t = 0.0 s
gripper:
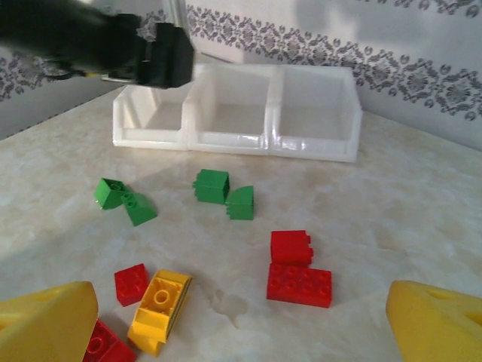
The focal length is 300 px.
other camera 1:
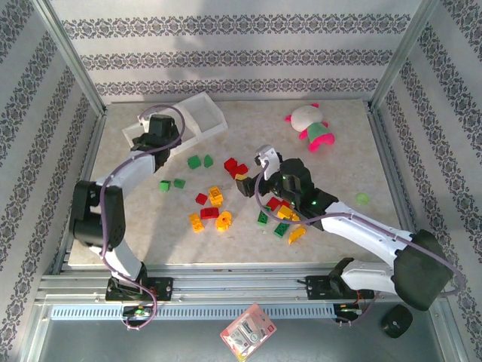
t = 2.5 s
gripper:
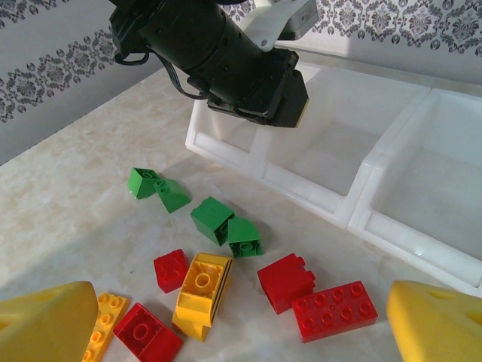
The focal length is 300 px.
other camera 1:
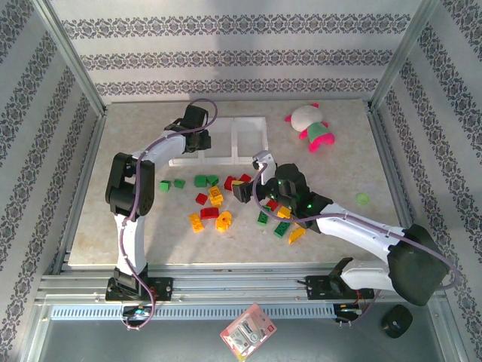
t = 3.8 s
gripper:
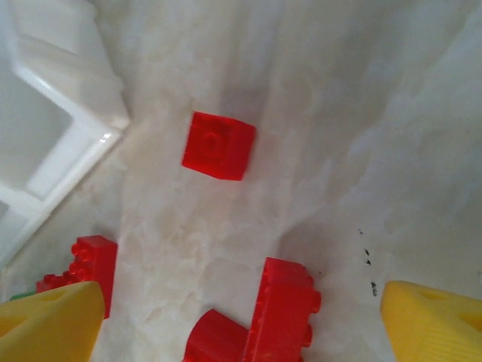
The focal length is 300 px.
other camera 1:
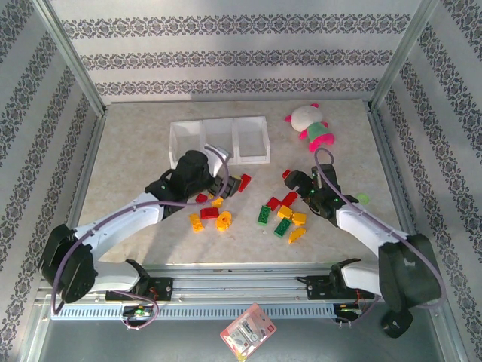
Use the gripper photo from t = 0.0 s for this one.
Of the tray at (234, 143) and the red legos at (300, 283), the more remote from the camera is the tray.
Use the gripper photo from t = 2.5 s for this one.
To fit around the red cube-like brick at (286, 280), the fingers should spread forty-two millimetres.
